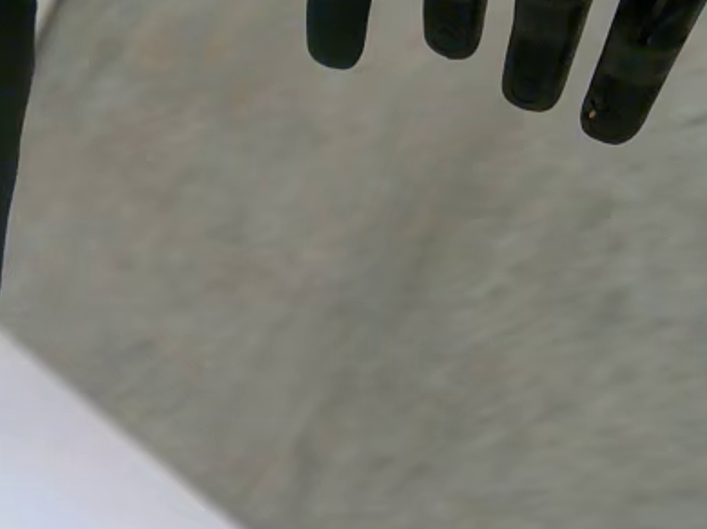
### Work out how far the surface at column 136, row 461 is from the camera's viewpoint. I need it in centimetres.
76cm.

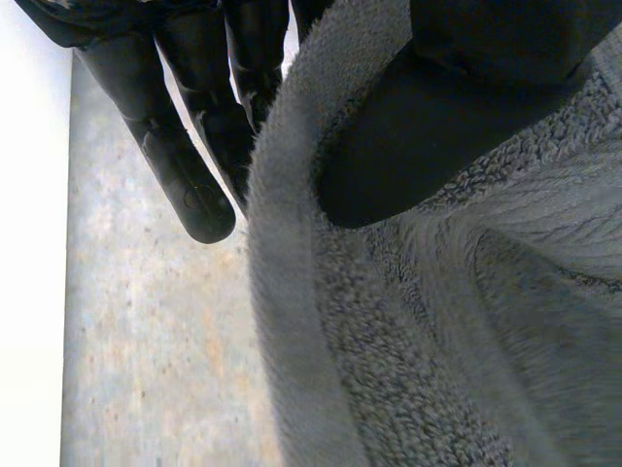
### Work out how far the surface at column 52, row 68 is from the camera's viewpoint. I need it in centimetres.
91cm.

